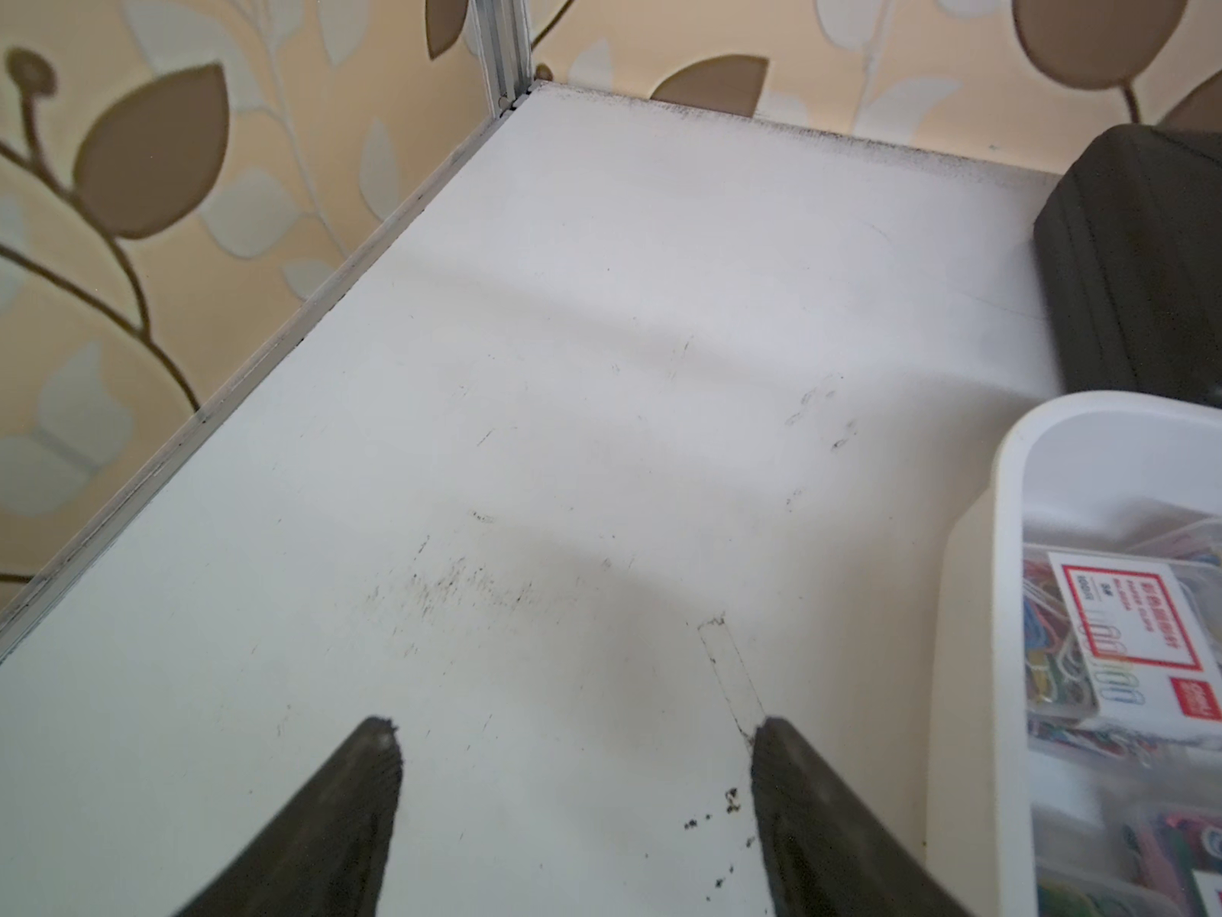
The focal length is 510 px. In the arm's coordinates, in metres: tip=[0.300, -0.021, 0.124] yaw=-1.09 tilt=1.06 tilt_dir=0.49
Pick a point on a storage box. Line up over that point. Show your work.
Storage box: at (988, 557)
Going straight down, the gripper lands at: (581, 787)
Error right in the picture ≈ 0.126 m
Error up in the picture ≈ 0.053 m
Picture right, in the arm's axes = (cos(yaw), sin(yaw)) = (cos(-1.09), sin(-1.09)) = (0.462, -0.887)
Picture up, in the arm's axes = (-sin(yaw), cos(yaw)) = (0.887, 0.462)
Move = error right × picture right + error up × picture up = 0.126 × (0.462, -0.887) + 0.053 × (0.887, 0.462) = (0.105, -0.087) m
Goal = tip + move = (0.300, -0.021) + (0.105, -0.087) = (0.405, -0.108) m
Distance to move = √(0.105² + (-0.087)²) = 0.136 m
Lined up already (within 0.02 m)? 0.136 ≥ 0.02, so no
